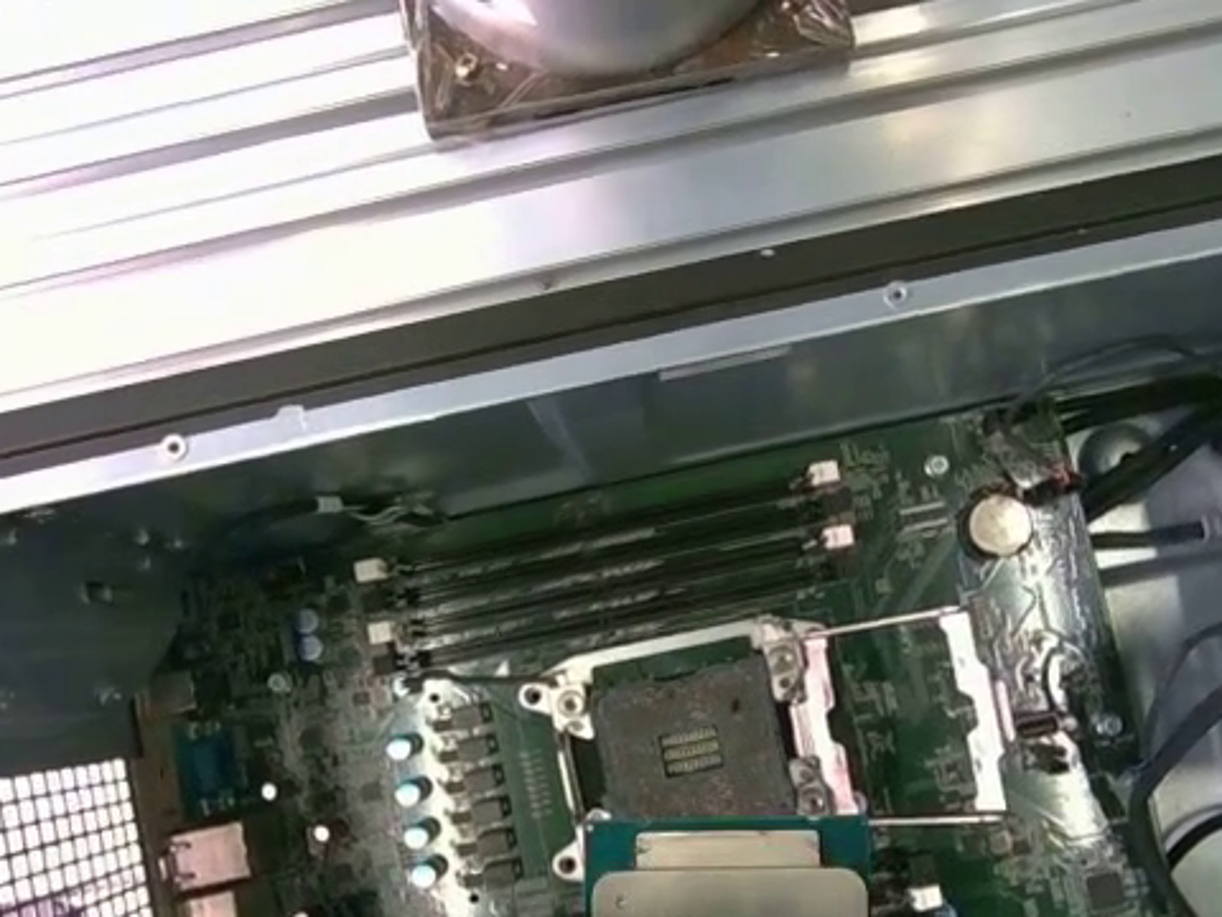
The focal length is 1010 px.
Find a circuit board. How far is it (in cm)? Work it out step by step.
Pixel: (383, 729)
Endpoints: (238, 899), (1124, 719)
Span in the image = sqrt((1124 - 238)**2 + (899 - 719)**2) = 904 px
Physical span ~ 28.7 cm
Distance from the camera = focal length * physical span / span in the image = 1010 * 28.7 / 904 = 32.1 cm
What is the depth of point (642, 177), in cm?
37.0
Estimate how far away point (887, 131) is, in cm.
36.7
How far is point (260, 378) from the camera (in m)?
0.189
